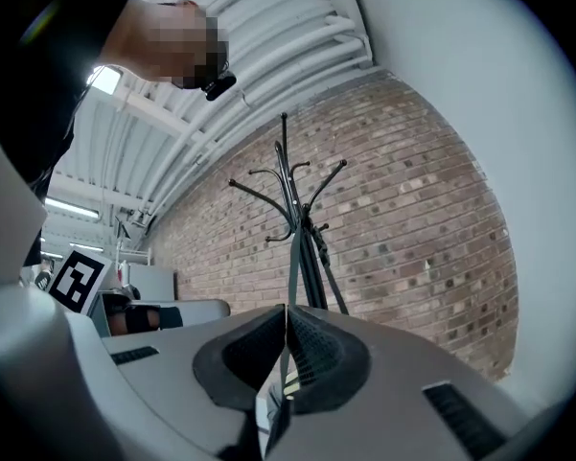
> How far is the spot at pixel <395, 255> from me, looking through this camera (m)?
0.542 m.
> How far is the spot at pixel <361, 151> from me, looking through this camera (m)?
0.693 m.
> How far is the spot at pixel <380, 140> from me, looking through this camera (m)?
0.648 m.
> How far is the spot at pixel <404, 177> from me, looking through this camera (m)?
0.569 m.
